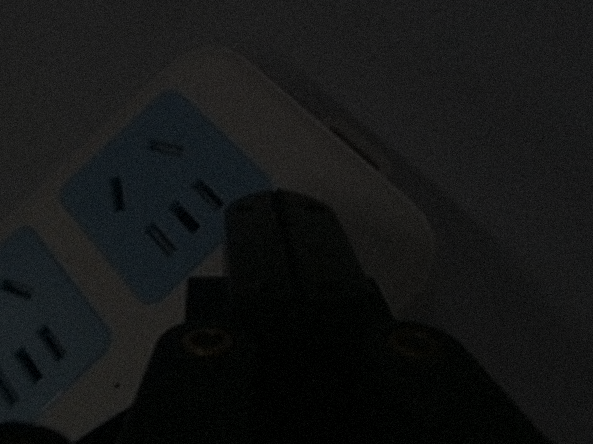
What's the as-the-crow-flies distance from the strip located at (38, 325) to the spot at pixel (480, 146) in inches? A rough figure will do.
4 in
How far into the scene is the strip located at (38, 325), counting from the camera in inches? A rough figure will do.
5 in
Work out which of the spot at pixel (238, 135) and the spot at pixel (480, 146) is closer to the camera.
The spot at pixel (238, 135)
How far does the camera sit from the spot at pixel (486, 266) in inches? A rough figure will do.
5 in
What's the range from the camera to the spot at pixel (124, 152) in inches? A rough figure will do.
5 in
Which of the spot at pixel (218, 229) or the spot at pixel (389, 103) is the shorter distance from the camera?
The spot at pixel (218, 229)
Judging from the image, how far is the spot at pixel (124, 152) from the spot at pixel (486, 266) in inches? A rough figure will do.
3 in
